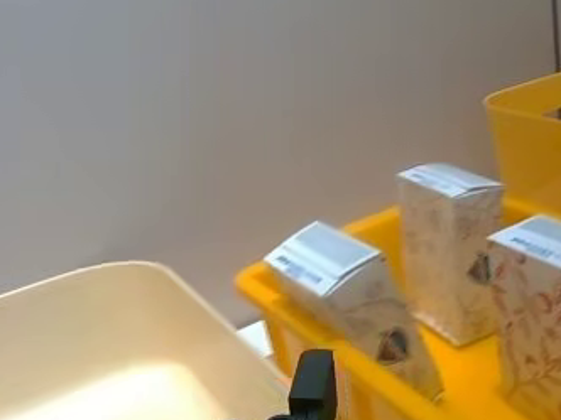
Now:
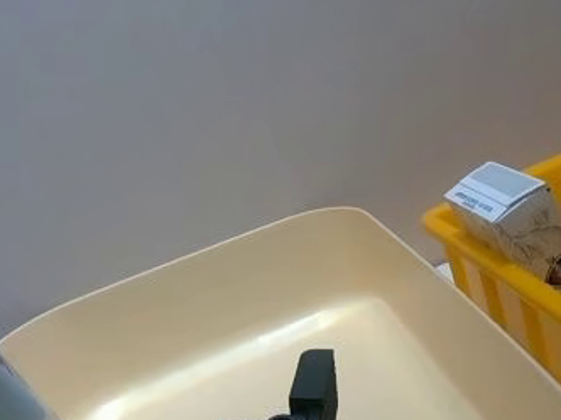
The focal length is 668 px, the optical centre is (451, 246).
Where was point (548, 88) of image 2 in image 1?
[374, 138]
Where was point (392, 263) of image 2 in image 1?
[200, 332]
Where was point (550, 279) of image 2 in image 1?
[381, 355]
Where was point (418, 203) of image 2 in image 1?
[226, 262]
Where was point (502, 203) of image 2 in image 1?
[333, 274]
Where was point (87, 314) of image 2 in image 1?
out of view
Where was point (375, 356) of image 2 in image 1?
out of view
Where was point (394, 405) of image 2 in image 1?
out of view
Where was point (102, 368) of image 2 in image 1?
out of view
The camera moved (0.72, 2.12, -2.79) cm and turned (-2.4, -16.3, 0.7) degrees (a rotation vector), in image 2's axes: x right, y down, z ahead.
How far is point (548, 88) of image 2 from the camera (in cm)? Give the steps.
Same point in image 1: (374, 138)
Lens distortion: small
Without the rotation = (374, 138) rotated by (2.4, 16.3, -0.7) degrees = (564, 108)
Parallax in y = 108 − 88 = 20 px
Pixels from centre = 108 − 246 = -138 px
Depth = (focal length × move down − pixels from centre × move ahead) ÷ parallax = (668 × 2.12 − (-138) × (-2.79)) ÷ 20 = (1416.16 − 385.02) ÷ 20 = 1031.14 ÷ 20 = 51.6 cm
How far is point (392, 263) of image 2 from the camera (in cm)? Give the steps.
Same point in image 1: (200, 332)
Lens distortion: small
Without the rotation = (200, 332) rotated by (2.4, 16.3, -0.7) degrees = (402, 301)
Parallax in y = 301 − 263 = 38 px
Pixels from centre = 301 − 246 = 55 px
Depth = (focal length × move down − pixels from centre × move ahead) ÷ parallax = (668 × 2.12 − 55 × (-2.79)) ÷ 38 = (1416.16 − (-153.45)) ÷ 38 = 1569.61 ÷ 38 = 41.3 cm
